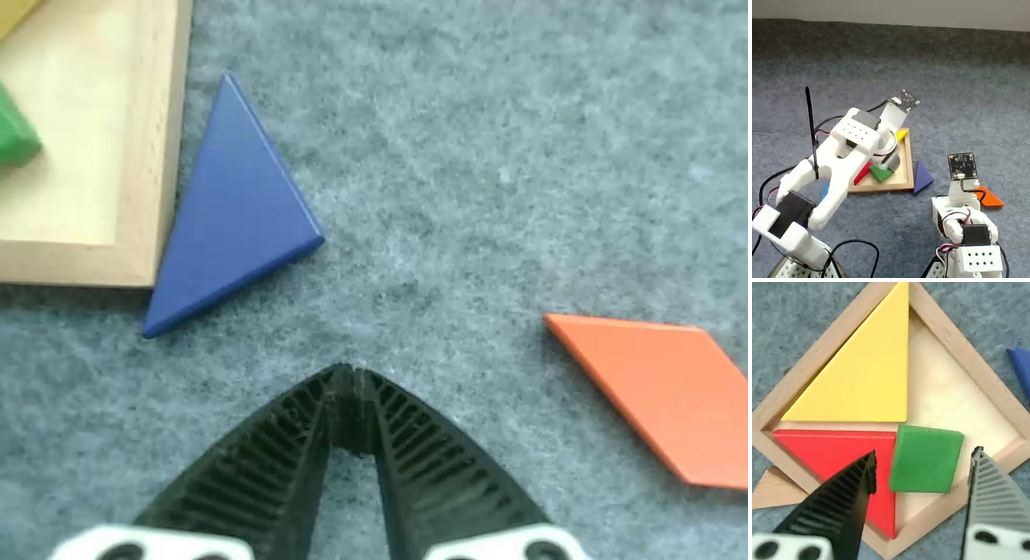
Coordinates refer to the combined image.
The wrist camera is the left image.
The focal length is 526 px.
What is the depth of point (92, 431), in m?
0.126
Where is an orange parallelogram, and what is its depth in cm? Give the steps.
Position in the image: (660, 392)
Edges: (626, 420), (715, 342)
Span in the image = √((715 − 626)² + (420 − 342)²) = 118 px
Actual span ≈ 2.7 cm
Depth = focal length × actual span / span in the image = 526 × 2.7 / 118 = 12.0 cm
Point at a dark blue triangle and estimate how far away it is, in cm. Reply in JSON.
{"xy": [228, 217], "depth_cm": 12.3}
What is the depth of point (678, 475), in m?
0.121
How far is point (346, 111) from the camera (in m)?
0.136
